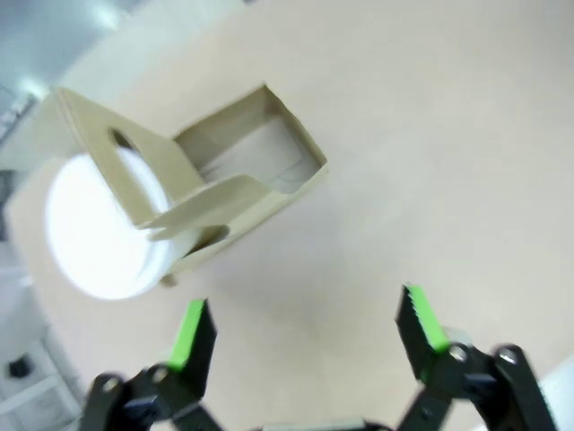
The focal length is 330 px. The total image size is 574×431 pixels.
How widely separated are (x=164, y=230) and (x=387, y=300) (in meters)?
0.24

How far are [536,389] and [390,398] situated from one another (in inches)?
11.72

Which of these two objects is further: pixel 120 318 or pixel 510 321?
pixel 120 318

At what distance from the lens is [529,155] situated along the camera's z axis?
0.965 ft

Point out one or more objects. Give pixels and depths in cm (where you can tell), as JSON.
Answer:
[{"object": "white lidded cup", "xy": [93, 228], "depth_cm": 16.8}, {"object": "carrier", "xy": [228, 193]}]

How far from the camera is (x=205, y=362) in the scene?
0.389 feet

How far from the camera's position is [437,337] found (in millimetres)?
100

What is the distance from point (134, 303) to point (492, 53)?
1.724 feet

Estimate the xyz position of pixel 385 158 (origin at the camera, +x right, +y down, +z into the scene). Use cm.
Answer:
(10.0, -6.3, 31.6)

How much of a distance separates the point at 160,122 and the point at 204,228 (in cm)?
21.3

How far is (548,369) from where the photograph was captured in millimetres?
290

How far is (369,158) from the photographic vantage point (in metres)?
0.32

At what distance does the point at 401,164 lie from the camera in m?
0.31

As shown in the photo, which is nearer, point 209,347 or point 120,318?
point 209,347

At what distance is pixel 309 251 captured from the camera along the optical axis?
0.33 meters

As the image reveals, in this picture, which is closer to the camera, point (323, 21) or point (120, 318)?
point (323, 21)

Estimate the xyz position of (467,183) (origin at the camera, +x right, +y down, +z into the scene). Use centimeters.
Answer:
(19.0, -3.9, 30.5)

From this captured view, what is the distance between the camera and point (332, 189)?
0.32 meters
